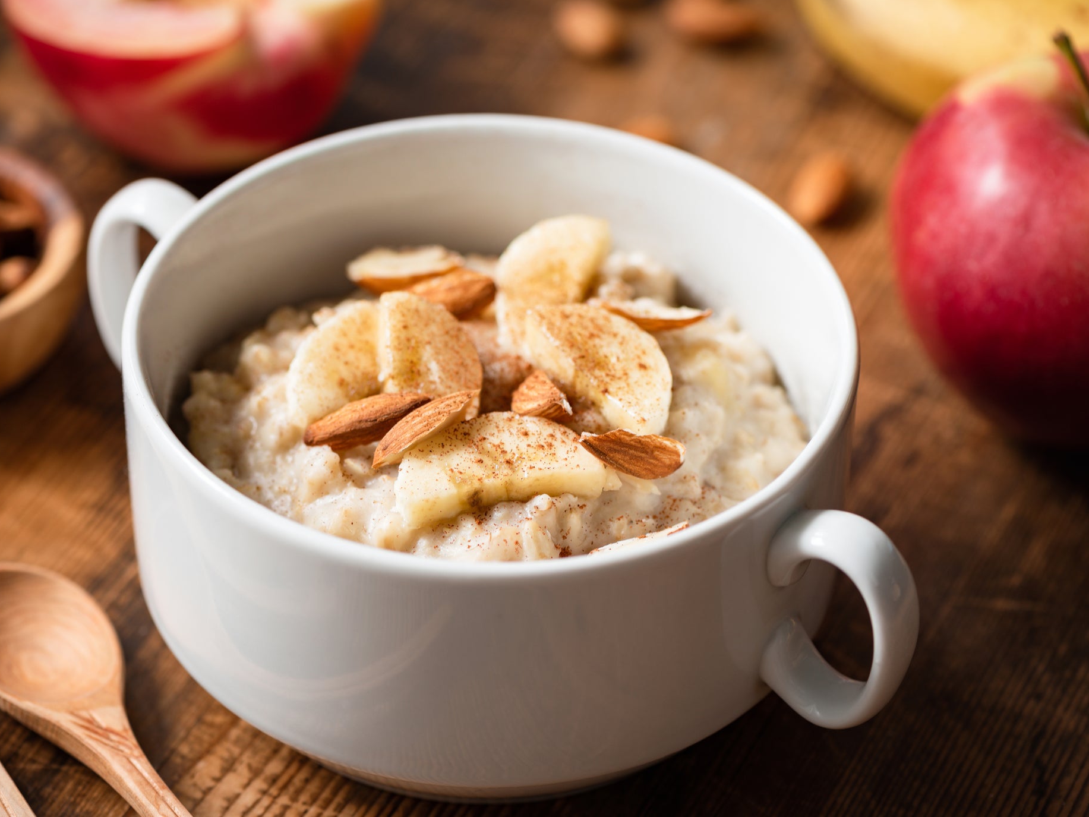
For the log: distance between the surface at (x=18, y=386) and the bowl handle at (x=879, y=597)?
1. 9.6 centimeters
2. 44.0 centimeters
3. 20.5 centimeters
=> 3
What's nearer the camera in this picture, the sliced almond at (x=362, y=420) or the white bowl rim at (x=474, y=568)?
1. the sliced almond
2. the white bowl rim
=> 2
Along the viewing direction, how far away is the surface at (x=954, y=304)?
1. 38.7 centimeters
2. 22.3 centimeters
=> 1
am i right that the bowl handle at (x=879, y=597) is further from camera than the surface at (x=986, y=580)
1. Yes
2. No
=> 2
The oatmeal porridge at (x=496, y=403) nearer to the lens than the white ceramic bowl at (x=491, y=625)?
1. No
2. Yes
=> 1
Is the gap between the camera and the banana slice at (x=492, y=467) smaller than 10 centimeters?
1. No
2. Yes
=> 1
